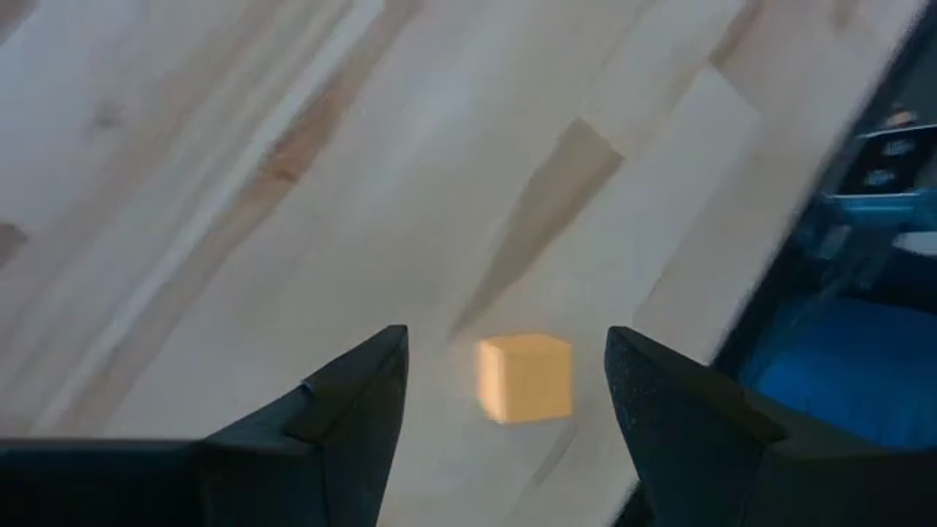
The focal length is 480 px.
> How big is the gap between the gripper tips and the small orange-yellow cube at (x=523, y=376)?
roughly 7.7 cm
